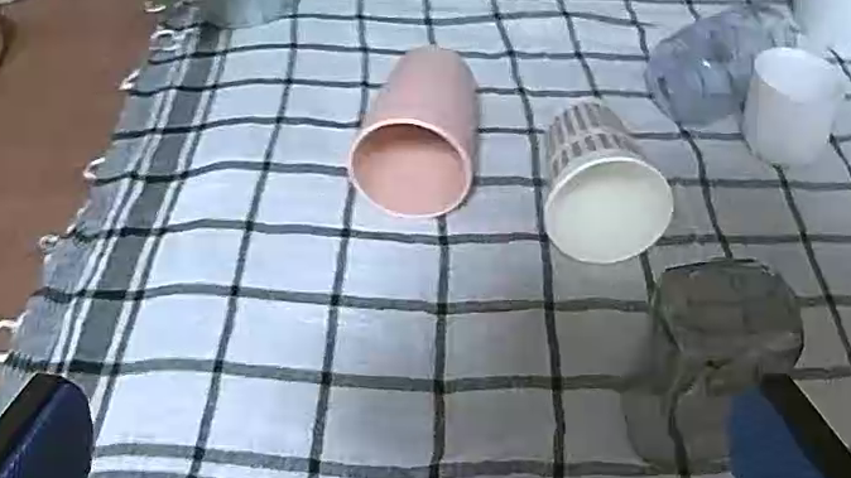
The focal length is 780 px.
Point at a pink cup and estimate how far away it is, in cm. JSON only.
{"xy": [414, 149], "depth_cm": 48.1}
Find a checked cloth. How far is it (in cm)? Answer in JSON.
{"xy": [357, 421], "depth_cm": 37.4}
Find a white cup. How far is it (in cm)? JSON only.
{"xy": [793, 97], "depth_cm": 46.7}
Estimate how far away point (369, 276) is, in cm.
45.0
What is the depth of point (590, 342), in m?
0.405
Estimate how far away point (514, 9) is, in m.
0.688
